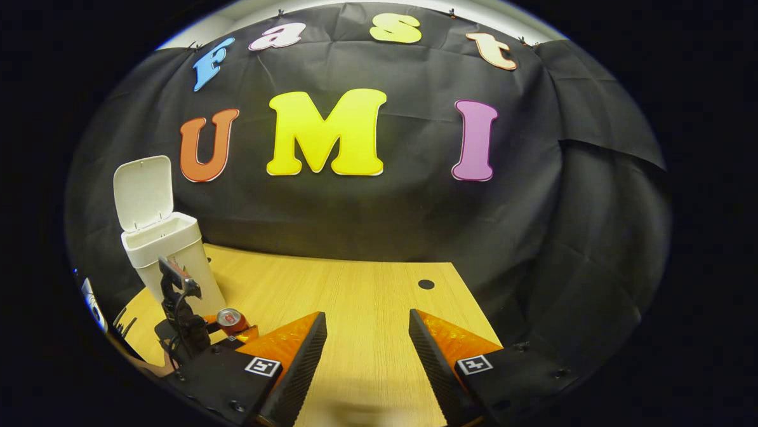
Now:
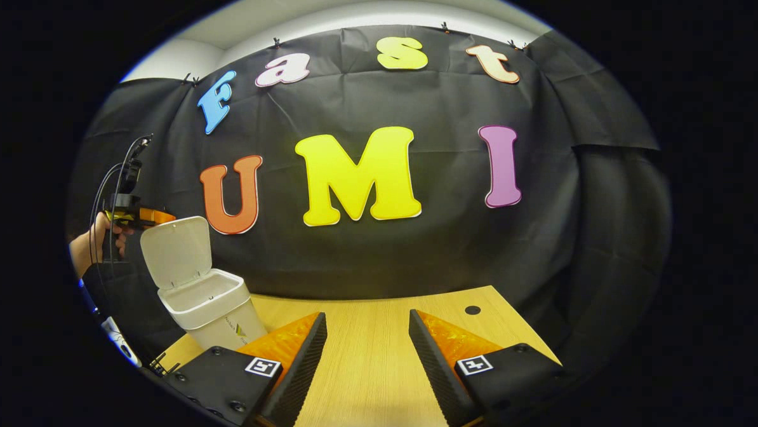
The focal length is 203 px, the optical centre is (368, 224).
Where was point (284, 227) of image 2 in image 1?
[248, 177]
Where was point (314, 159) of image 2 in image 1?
[285, 113]
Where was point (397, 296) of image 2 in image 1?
[352, 258]
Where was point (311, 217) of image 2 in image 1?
[274, 166]
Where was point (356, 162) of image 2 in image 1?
[324, 118]
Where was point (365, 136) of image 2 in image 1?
[338, 95]
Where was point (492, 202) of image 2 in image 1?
[459, 174]
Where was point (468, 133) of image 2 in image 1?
[445, 104]
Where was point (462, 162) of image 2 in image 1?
[433, 130]
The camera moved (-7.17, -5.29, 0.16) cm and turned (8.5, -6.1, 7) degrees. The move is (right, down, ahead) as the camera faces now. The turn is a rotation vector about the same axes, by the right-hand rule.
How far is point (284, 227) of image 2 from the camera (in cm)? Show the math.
Same point in image 1: (248, 177)
Lens distortion: too large to triangulate
Depth by eye ≈ 62.5 cm
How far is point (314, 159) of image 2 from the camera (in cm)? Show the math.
Same point in image 1: (285, 113)
Lens distortion: too large to triangulate
Depth by eye ≈ 57.9 cm
